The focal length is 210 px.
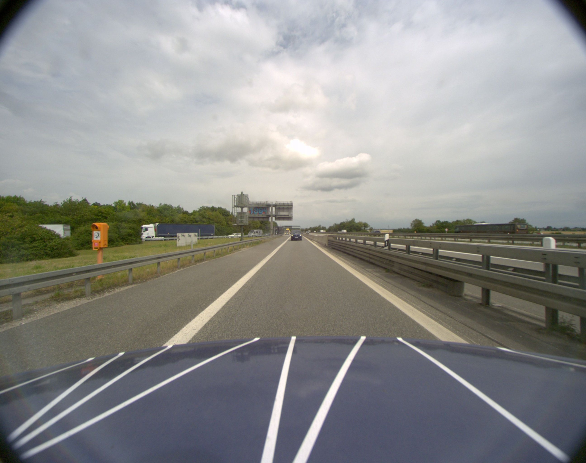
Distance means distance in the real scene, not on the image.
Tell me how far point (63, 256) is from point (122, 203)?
6112cm

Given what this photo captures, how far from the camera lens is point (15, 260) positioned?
13.9 meters

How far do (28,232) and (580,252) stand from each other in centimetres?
3651

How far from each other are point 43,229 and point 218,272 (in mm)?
20548

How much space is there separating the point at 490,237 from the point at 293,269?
21.3m

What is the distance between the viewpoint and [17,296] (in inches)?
153

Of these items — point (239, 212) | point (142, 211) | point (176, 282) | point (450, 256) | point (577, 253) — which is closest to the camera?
point (450, 256)

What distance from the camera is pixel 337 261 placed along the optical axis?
10986 mm

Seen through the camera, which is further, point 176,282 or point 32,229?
point 32,229

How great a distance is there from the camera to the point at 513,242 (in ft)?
58.1

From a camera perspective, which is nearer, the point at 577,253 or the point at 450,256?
the point at 450,256

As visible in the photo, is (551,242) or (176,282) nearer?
(176,282)

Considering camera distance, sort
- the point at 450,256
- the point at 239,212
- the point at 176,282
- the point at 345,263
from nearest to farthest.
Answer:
the point at 450,256
the point at 176,282
the point at 345,263
the point at 239,212

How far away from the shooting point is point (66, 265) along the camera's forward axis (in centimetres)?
1161

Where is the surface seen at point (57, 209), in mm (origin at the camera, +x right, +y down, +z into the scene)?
(-51259, -5218, 44570)

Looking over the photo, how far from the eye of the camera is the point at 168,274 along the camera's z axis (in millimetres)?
8524

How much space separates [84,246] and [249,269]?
3054 centimetres

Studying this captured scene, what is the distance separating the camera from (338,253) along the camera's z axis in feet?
48.7

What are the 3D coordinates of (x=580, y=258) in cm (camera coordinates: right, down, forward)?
(1428, 120, 1025)

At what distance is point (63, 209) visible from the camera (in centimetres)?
4638

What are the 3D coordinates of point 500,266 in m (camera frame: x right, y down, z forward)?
(3.42, 0.54, 3.40)

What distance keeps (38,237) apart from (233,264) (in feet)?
54.9

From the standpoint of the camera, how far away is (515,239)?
1732cm
